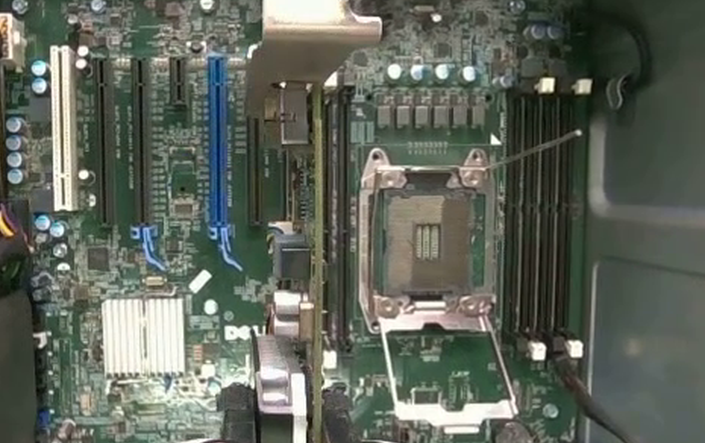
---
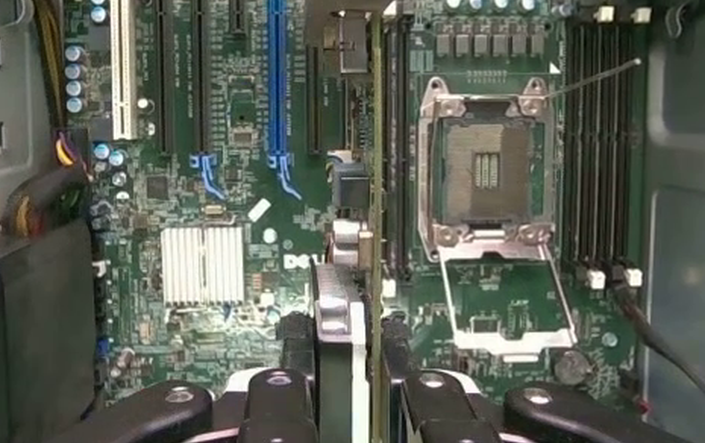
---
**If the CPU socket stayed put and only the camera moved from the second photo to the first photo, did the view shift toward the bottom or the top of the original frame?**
the top

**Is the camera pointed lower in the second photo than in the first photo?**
yes

